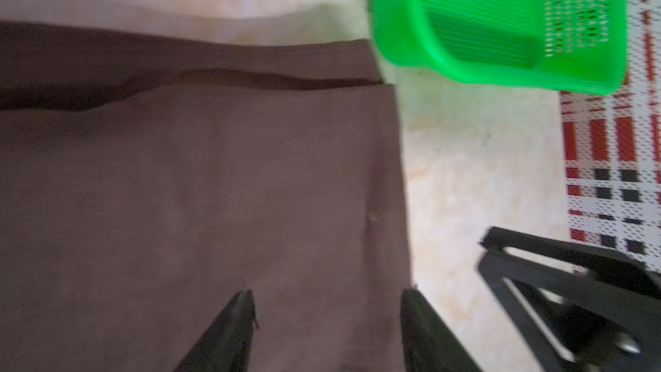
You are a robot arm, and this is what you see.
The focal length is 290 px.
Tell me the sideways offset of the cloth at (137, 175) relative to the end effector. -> About 4.8 inches left, I think.
